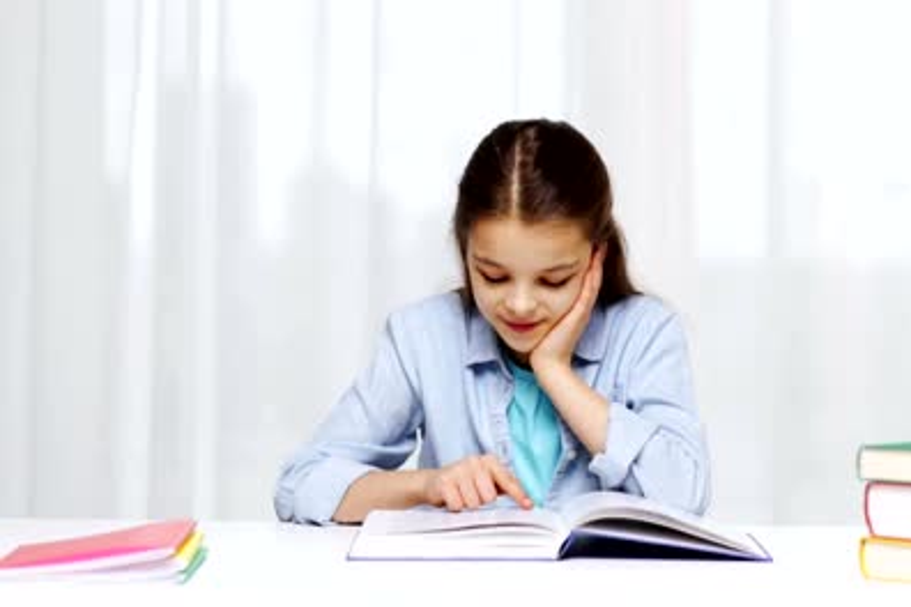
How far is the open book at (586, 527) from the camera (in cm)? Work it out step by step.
Endpoints: (354, 535), (754, 537)
Physical size ≈ 36.2 cm
Size in pixels = √((754 − 354)² + (537 − 535)²) = 400 px
Focal length ≈ 2420 px
Distance from the camera = focal length × physical size ÷ size in pixels = 2420 × 36.2 ÷ 400 = 219.0 cm
